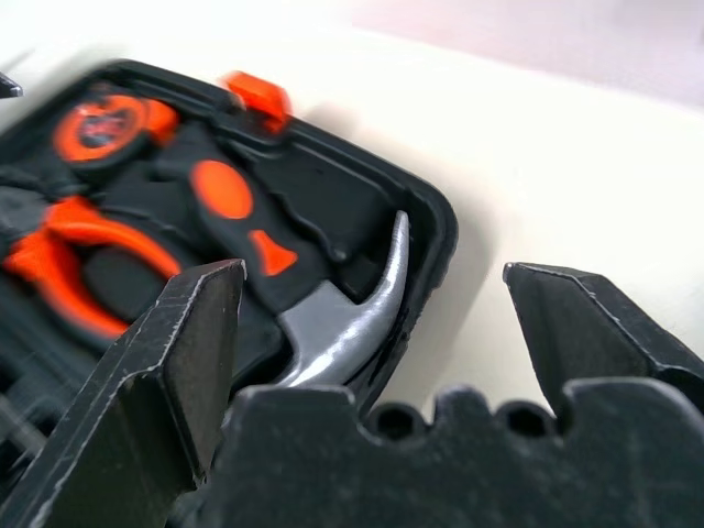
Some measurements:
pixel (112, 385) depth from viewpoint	56 millimetres
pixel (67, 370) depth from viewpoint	172 millimetres
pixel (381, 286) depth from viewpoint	170 millimetres
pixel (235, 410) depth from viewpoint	50 millimetres
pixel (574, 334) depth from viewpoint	76 millimetres
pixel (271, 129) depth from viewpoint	210 millimetres
